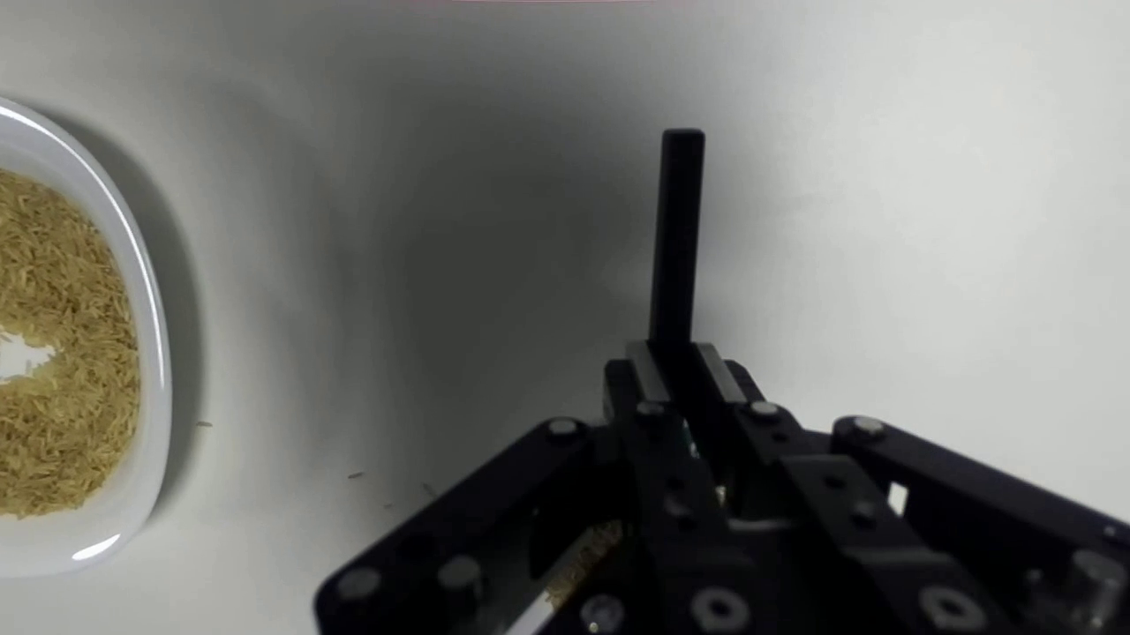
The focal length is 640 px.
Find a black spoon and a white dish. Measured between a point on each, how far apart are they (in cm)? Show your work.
Black spoon: at (679, 238), depth ≈ 16.2 cm
White dish: at (151, 353), depth ≈ 27.5 cm
Offset in the image plane ≈ 20.9 cm
Depth offset = 27.5 - 16.2 = 11.3 cm
Total distance = √(offset in the image plane² + depth offset²) = √(20.9² + 11.3²) = 23.8 cm
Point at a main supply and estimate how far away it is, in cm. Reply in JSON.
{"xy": [84, 389], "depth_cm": 29.1}
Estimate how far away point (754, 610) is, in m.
0.073
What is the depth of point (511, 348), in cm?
28.1
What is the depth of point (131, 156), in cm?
27.9
